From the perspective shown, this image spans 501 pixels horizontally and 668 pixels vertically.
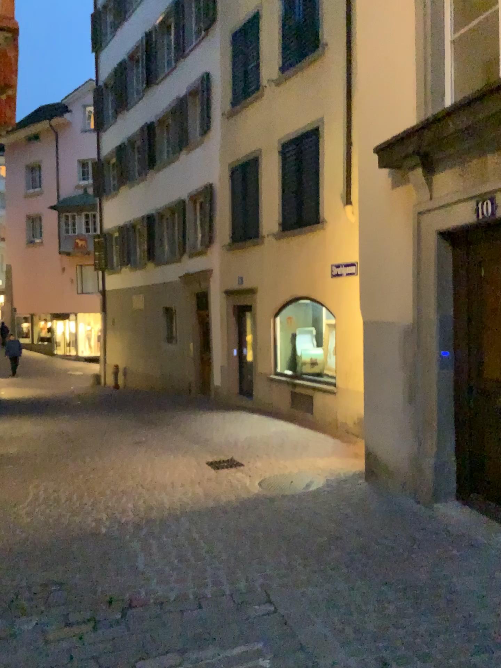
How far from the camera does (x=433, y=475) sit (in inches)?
189

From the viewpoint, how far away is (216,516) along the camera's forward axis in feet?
15.1

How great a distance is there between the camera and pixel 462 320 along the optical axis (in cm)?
465

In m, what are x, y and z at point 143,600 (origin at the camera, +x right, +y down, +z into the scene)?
(-0.61, 1.57, 3.19)

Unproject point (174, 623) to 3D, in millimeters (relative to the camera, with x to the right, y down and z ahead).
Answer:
(-391, 1555, 2912)

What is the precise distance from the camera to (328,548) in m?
3.87

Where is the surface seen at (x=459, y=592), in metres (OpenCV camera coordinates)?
(1.18, 1.50, 3.13)

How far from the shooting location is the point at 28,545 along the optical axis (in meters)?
4.09

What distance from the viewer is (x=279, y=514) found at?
4621 millimetres

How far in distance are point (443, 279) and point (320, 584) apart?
2657 mm

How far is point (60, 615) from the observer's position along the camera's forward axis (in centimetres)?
305

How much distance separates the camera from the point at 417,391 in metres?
4.90

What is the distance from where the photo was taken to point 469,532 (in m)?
4.07

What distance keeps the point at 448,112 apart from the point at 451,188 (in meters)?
0.60
